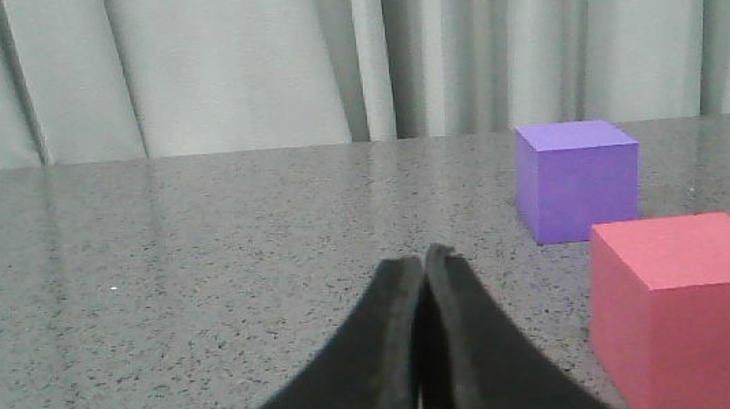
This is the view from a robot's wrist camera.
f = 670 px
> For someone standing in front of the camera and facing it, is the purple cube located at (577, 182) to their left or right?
left
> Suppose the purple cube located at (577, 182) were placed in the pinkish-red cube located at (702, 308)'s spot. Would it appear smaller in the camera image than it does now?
no
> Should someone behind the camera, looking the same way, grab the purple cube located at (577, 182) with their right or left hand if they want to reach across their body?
left
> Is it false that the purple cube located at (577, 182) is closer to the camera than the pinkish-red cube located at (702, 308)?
yes
